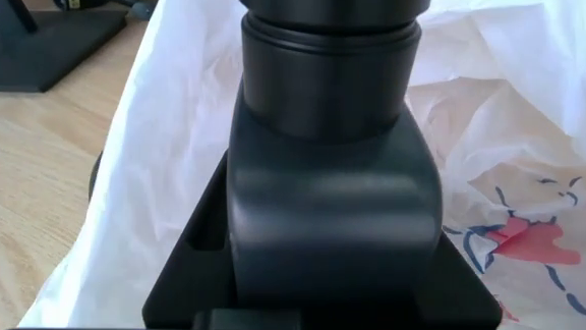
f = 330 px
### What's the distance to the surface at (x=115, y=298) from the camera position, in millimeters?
About 122 mm.

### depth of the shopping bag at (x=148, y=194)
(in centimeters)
About 13.4 cm.

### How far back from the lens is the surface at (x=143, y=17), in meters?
About 0.424 m.

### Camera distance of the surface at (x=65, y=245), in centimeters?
About 20.6 cm.

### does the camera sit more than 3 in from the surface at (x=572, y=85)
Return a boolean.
True

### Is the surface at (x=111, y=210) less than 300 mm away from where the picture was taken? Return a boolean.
True

